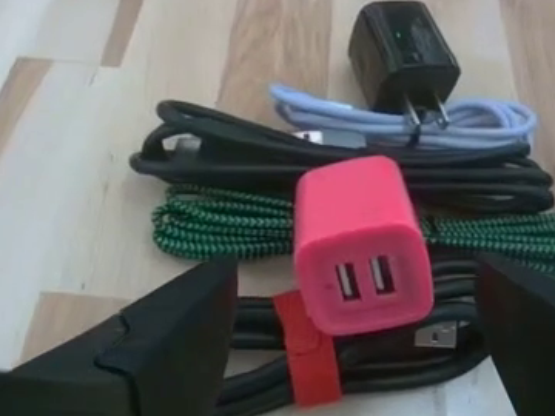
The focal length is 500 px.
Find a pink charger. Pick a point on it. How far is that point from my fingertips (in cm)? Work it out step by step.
Where the fingertips would meet: at (360, 271), depth: about 10.9 cm
Pink charger: at (352, 242), depth: about 12.2 cm
Forward = object depth - fingertip depth = 12.2 - 10.9 = 1.3 cm
Right of the fingertips: about -0.1 cm
Down from the fingertips: about -0.5 cm
Total distance = sqrt(forward^2 + right^2 + down^2) = sqrt(1.3^2 + (-0.1)^2 + (-0.5)^2) = 1.4 cm
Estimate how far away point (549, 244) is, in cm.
17.3
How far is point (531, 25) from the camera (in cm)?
25.5
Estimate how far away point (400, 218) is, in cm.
12.2
